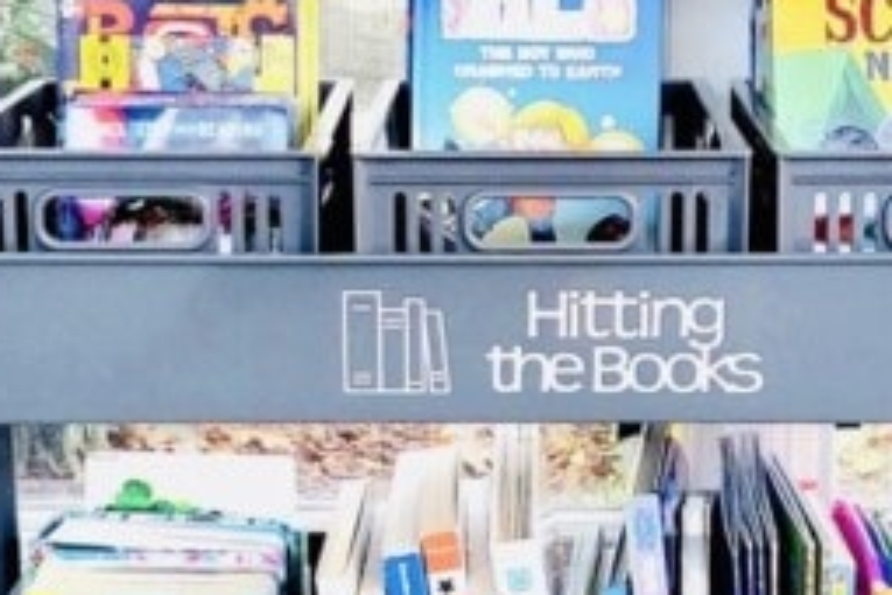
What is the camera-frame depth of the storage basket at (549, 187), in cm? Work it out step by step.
Edge pixels: (350, 167), (750, 167)
Actual size parallel to the image plane ≈ 25.5 cm
Size in pixels = 750 - 350 = 400 px
Focal length ≈ 1880 px
Distance from the camera = focal length · actual size / size in pixels = 1880 · 25.5 / 400 = 119.8 cm
